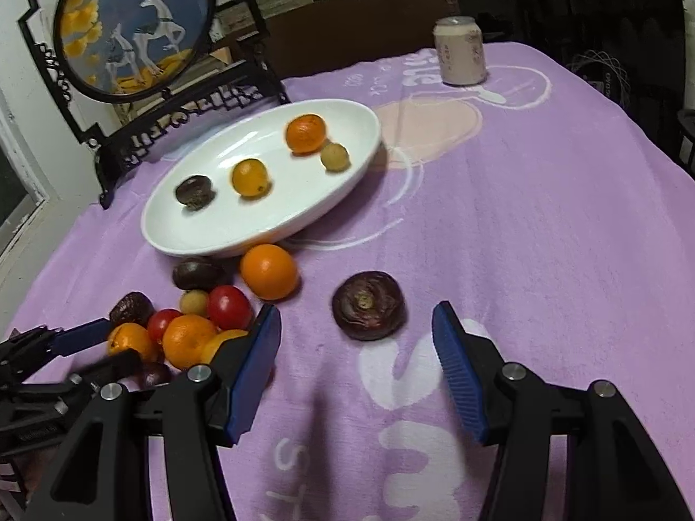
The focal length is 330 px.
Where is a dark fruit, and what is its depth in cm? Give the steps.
Position in the image: (367, 305)
Edge pixels: (335, 320), (401, 292)
Span in the image = √((401 − 335)² + (320 − 292)²) = 72 px
Real span ≈ 3.9 cm
Distance = focal length × real span / span in the image = 330 × 3.9 / 72 = 17.9 cm
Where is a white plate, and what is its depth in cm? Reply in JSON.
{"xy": [235, 223], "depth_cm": 27.6}
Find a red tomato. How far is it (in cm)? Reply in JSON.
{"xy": [229, 309], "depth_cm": 18.4}
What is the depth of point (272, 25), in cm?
101.7
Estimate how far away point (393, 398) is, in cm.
14.1
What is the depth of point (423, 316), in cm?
17.0
